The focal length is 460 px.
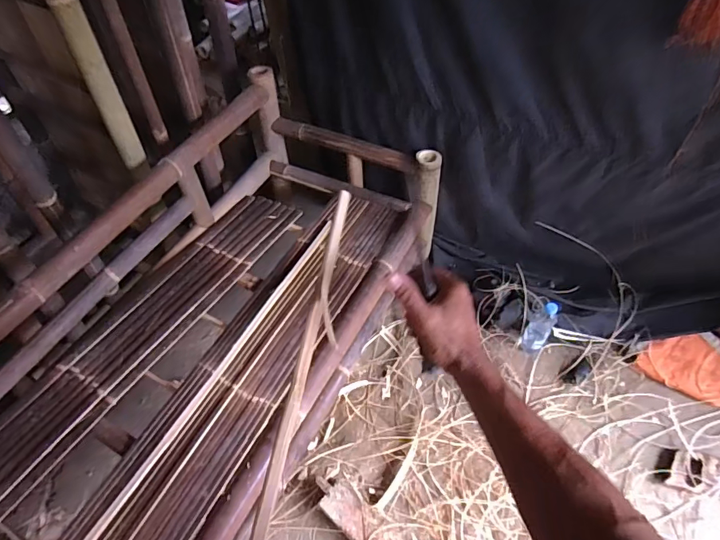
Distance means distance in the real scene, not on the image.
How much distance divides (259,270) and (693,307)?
1.338 m

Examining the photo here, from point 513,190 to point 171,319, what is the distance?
3.502 ft

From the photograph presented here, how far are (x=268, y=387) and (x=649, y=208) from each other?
1152mm

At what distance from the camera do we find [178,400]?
1103 mm

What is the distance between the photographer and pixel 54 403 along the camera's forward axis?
1.029 m

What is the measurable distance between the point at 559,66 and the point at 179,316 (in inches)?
45.90

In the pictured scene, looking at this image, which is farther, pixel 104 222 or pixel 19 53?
pixel 19 53

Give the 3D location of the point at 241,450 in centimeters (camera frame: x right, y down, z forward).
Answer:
(-27.7, 41.8, 104.5)

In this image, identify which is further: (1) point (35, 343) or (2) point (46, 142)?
(2) point (46, 142)

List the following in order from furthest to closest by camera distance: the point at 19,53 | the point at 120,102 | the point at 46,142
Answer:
the point at 46,142, the point at 19,53, the point at 120,102

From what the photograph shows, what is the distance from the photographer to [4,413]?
1119 mm

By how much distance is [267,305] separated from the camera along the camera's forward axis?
1.288m

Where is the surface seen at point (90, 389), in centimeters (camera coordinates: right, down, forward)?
(-64.5, 28.6, 105.9)

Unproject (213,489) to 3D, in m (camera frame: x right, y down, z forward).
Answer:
(-0.325, 0.485, 0.993)

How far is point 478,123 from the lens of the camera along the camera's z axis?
1.331m

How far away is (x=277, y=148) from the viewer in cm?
169.1

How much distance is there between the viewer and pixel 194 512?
0.964 meters

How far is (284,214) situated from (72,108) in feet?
2.736

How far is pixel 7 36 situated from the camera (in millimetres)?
1341

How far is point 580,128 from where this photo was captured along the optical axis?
124.7 centimetres

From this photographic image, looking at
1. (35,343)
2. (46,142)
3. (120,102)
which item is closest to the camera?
(35,343)

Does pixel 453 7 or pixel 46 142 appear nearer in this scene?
pixel 453 7

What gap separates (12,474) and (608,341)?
5.360 ft
